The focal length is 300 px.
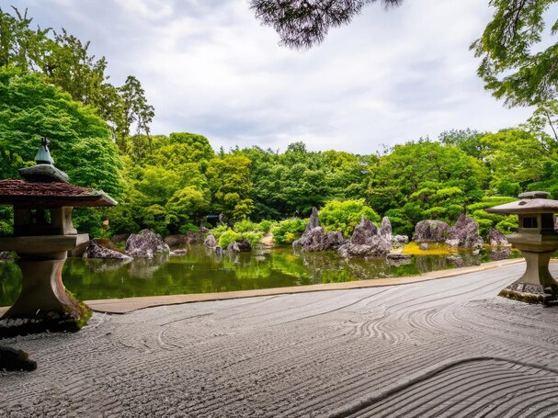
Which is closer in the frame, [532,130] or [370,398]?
[370,398]

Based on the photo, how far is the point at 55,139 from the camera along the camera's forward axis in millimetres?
10757

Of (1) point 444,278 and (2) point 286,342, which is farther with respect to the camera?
(1) point 444,278

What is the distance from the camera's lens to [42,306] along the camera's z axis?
12.3 ft

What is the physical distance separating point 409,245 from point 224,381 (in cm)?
1667

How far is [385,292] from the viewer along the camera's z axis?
574 cm

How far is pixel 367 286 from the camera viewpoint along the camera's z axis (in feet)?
20.8

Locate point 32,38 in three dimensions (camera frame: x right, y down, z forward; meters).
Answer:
(-11.35, -7.88, 14.03)

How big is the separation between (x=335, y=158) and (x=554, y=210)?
107 ft

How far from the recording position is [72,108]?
39.6 ft

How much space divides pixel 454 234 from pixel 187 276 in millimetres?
14877

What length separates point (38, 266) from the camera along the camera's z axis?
12.5ft

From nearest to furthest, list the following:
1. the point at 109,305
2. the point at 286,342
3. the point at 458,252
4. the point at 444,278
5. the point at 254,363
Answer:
the point at 254,363 < the point at 286,342 < the point at 109,305 < the point at 444,278 < the point at 458,252

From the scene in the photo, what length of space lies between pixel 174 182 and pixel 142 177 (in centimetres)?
220

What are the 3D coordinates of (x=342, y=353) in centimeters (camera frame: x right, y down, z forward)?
(60, 137, 287)

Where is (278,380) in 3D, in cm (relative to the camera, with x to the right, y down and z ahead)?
(-1, 134, 237)

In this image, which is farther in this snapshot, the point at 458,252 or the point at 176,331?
the point at 458,252

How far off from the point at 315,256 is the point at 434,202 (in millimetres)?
9925

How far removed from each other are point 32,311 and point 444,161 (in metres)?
21.2

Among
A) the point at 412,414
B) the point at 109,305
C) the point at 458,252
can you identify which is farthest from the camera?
the point at 458,252

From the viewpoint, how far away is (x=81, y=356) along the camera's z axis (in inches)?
117

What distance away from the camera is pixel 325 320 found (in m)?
4.07

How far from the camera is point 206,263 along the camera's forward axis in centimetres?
1366
